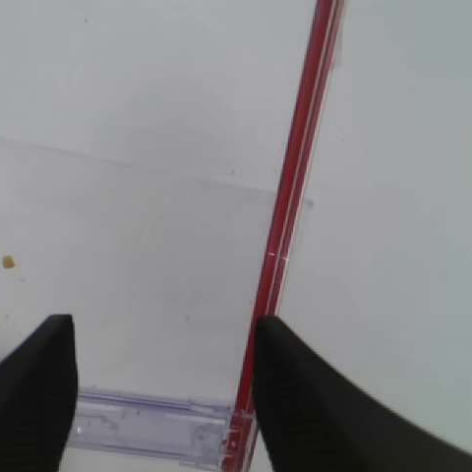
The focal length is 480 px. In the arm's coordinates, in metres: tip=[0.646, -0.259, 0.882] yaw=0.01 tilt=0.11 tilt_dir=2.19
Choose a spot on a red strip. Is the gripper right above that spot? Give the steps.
Red strip: pixel (317, 64)
Spot straight below the gripper: (178, 223)
Offset right in the picture ~ 0.057 m
Offset up in the picture ~ 0.072 m
Picture right, in the arm's axes = (cos(yaw), sin(yaw)) = (cos(0.01), sin(0.01)) = (1.000, 0.010)
Picture up, in the arm's axes = (-sin(yaw), cos(yaw)) = (-0.010, 1.000)
Move = offset right * picture right + offset up * picture up = 0.057 * (1.000, 0.010) + 0.072 * (-0.010, 1.000) = (0.056, 0.073) m
Target = tip + move = (0.646, -0.259) + (0.056, 0.073) = (0.702, -0.186) m
Length of the move = sqrt(0.056**2 + 0.073**2) = 0.092 m
Lined up (within 0.02 m)? 0.092 >= 0.02, so no
